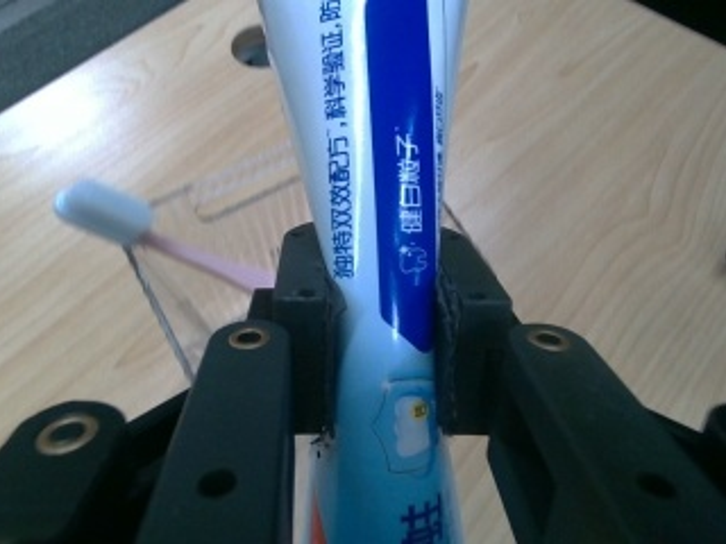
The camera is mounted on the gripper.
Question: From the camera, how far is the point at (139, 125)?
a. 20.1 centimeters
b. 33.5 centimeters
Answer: b

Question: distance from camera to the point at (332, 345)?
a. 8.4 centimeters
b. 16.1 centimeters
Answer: a

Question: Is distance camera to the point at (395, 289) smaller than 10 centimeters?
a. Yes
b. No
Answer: a

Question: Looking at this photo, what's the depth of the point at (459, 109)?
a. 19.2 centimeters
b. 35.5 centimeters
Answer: b

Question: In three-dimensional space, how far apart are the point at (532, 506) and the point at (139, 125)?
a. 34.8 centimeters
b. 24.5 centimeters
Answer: a

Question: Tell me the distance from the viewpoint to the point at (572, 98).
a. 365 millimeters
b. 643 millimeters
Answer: a

